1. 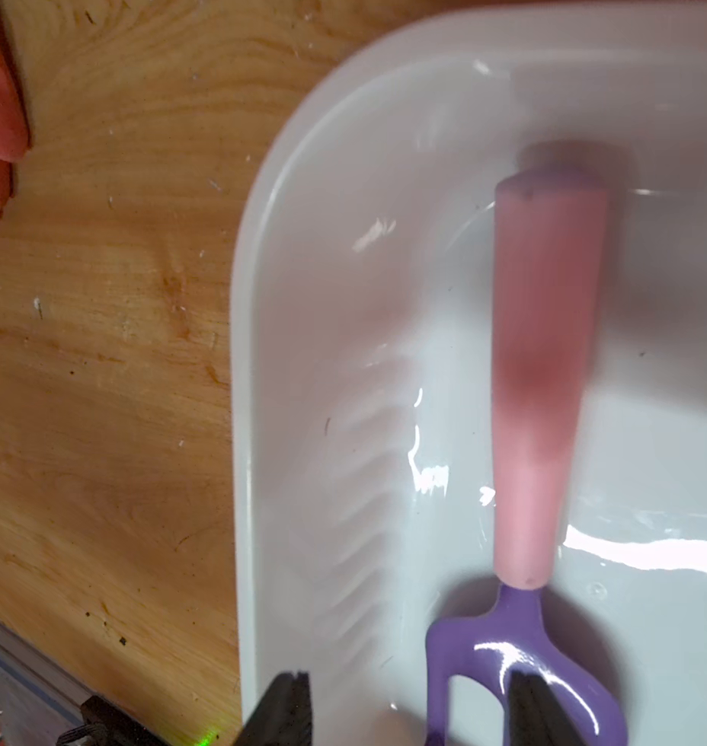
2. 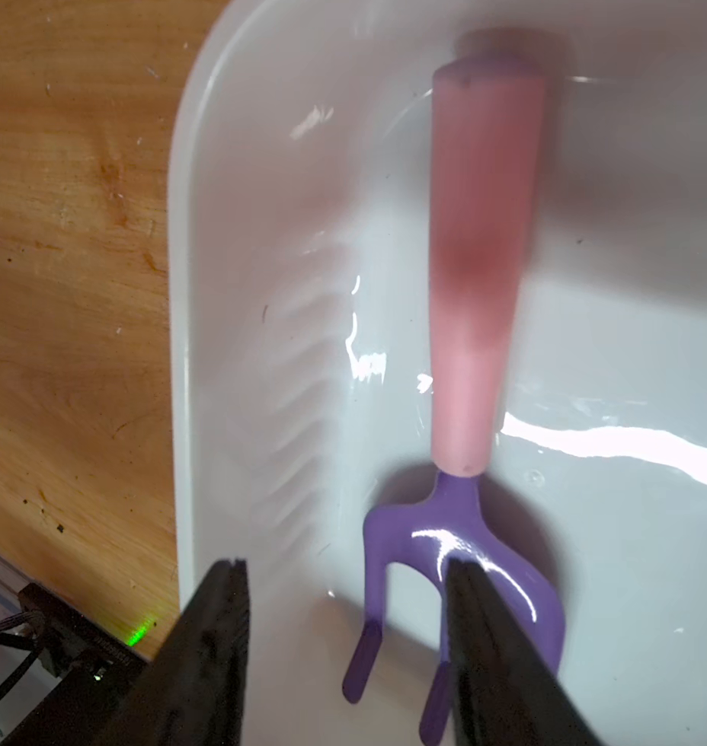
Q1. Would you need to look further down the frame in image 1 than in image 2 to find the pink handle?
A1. Yes

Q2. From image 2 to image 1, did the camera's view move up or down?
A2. Up

